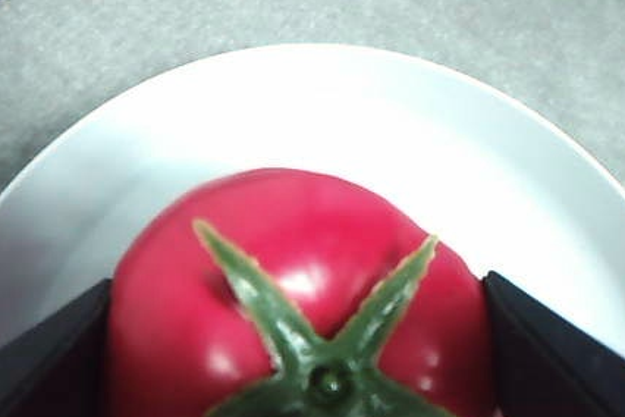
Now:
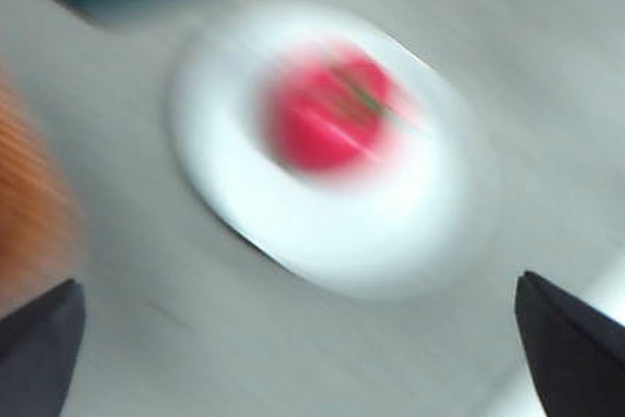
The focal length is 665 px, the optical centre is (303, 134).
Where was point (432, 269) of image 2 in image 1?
out of view
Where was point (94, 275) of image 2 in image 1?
out of view
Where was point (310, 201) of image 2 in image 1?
out of view
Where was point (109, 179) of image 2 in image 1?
out of view
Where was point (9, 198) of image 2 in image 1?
out of view
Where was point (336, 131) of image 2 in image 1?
out of view
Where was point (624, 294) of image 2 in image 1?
out of view
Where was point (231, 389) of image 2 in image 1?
out of view
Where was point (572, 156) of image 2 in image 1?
out of view
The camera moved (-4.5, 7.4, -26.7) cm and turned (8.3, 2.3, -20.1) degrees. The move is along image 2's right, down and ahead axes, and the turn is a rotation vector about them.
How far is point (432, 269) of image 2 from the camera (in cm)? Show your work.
In image 1: out of view, so can't triangulate
Depth by eye ≈ 40.8 cm
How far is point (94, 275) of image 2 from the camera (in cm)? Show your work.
In image 1: out of view, so can't triangulate
Depth by eye ≈ 33.8 cm
